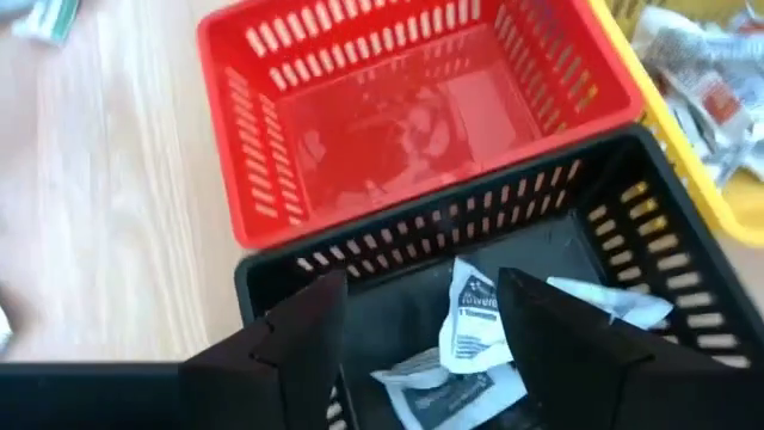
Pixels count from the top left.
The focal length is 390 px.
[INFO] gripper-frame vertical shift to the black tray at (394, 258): 2.1 cm down.
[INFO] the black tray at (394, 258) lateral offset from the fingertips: 0.6 cm to the left.
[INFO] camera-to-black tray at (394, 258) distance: 17.0 cm.
